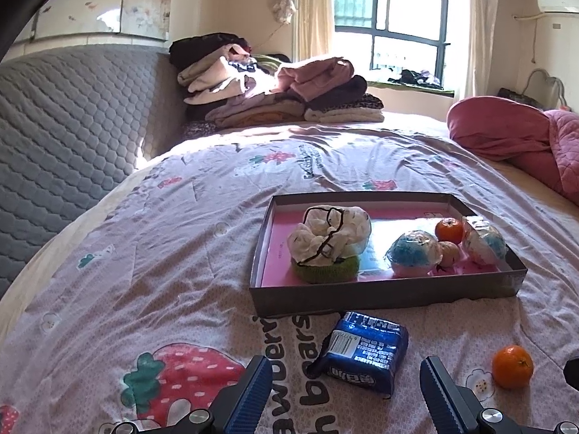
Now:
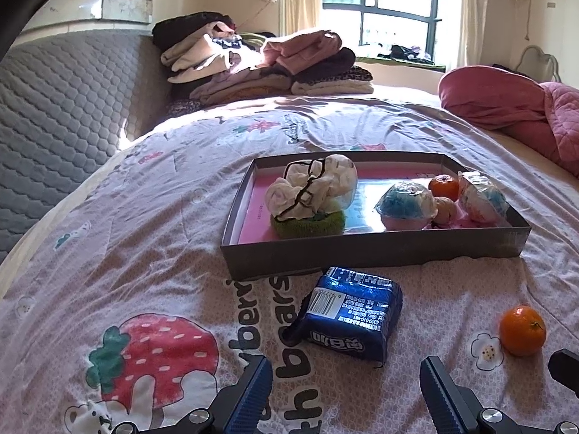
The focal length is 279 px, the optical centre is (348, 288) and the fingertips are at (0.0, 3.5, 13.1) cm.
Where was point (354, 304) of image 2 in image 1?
[368, 345]
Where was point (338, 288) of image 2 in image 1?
[354, 331]
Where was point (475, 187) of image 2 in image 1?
[478, 233]
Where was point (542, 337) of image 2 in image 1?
[528, 373]
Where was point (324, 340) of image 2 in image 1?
[342, 374]
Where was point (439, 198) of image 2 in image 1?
[444, 243]
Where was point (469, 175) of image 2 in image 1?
[473, 219]
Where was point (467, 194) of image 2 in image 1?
[470, 239]
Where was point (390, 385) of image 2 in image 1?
[396, 413]
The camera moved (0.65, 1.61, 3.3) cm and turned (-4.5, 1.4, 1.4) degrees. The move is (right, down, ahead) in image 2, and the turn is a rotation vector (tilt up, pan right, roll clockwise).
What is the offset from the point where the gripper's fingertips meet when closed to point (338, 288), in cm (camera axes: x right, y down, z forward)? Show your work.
Same point in image 1: (354, 331)
Lens distortion: small
Without the rotation = (354, 331) rotated by (4.5, -1.4, -1.4) degrees = (348, 309)
Disparity in y = 309 - 288 = 21 px
Pixels from centre = 309 - 288 = 21 px
Depth = (focal length · move down - pixels from centre · move ahead) / disparity = (279 · 1.61 - 21 · 3.3) / 21 = (449.19 - 69.3) / 21 = 379.89 / 21 = 18.1 cm
Right of the camera = (x - centre x) · depth / focal length = (338 - 348) · 18.1 / 279 = -0.6 cm
Down from the camera = (y - centre y) · depth / focal length = (288 - 288) · 18.1 / 279 = 0.0 cm
From the fingertips = (right, down, depth) - fingertips = (-0.6, 0.0, 18.1) - (0.0, 3.5, 13.1) = (-0.6, -3.5, 5.0) cm
Is that point where the fingertips would close? no
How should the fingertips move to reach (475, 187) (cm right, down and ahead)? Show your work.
Same point in image 1: (478, 233)
Lens distortion: too large to triangulate
Estimated depth ≈ 26.2 cm
Right of the camera ≈ 13.6 cm
Down from the camera ≈ -10.7 cm
From the fingertips = (right, down, depth) - fingertips = (13.6, -10.7, 26.2) - (0.0, 3.5, 13.1) = (13.6, -14.2, 13.1) cm
Is that point where the fingertips would close? no
